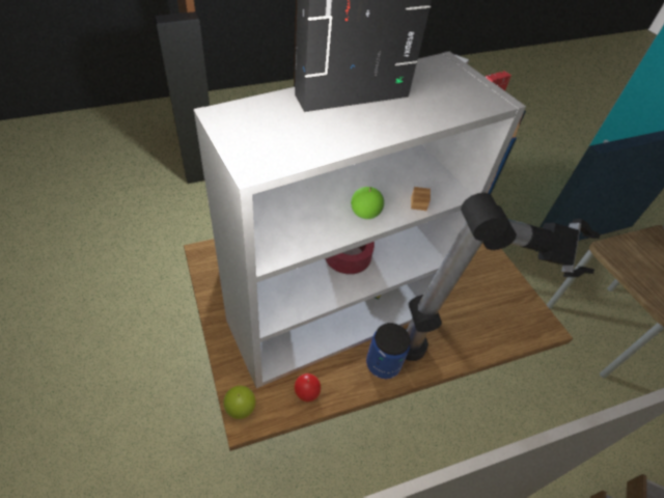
Seen from the camera, which is farther off, the block seen at (420, 198) or the point at (323, 329)?
(a) the point at (323, 329)
(b) the block seen at (420, 198)
a

How far is the jar seen at (388, 351) from me, looking through this camera?
(a) 3.78 metres
(b) 1.06 metres
(c) 7.13 metres
(d) 2.01 metres
b

Compared with the point at (310, 54), is the point at (261, 328) farther from the camera?
(a) Yes
(b) No
a

Give an estimate of the distance between the jar seen at (388, 351) and the point at (251, 397).
(a) 0.23 metres
(b) 0.32 metres
(c) 0.46 metres
b

What is the depth value of the point at (424, 62)?
(a) 0.46 metres
(b) 1.77 metres
(c) 0.90 metres
c

How far from the camera would you say the point at (251, 397) is?
(a) 1.04 metres
(b) 0.49 metres
a

Pick the farther one: the point at (619, 296) or the point at (342, 346).
(a) the point at (342, 346)
(b) the point at (619, 296)
b

